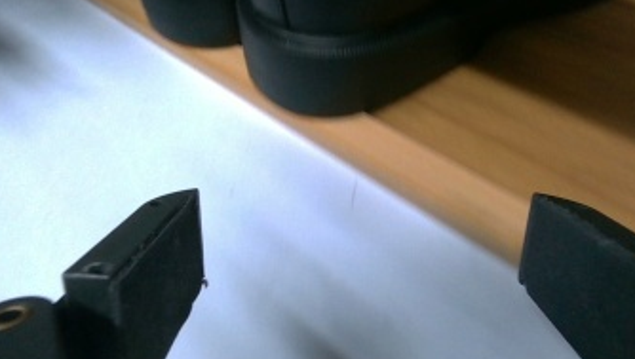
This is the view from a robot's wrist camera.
Operator: For this image, determine the depth of the surface at <35, 160>.
Robot: Estimated at 19.1 centimetres.
Operator: What's the range from the camera to the bottom shelf seen at <546, 154>?
Robot: Roughly 16.1 centimetres from the viewpoint.
Operator: Estimate the distance that separates the surface at <575, 196> and the surface at <288, 329>.
Robot: They're about 11.3 centimetres apart.
Operator: Roughly how far is the bottom shelf seen at <546, 154> from the surface at <35, 160> in the actual scene?
Robot: Best guess: 22.2 centimetres.
Operator: closest to cam between the surface at <575, 196> and the surface at <582, 67>?
Robot: The surface at <575, 196> is in front.
Operator: Depth of the surface at <326, 331> from the viewer?
Robot: Maybe 13.2 centimetres.
Operator: How far away does the surface at <168, 133> sit from the point where this was shot?
Robot: 19.1 centimetres from the camera.
Operator: How far back from the lens is the surface at <436, 316>?
Robot: 13.1 centimetres, roughly.
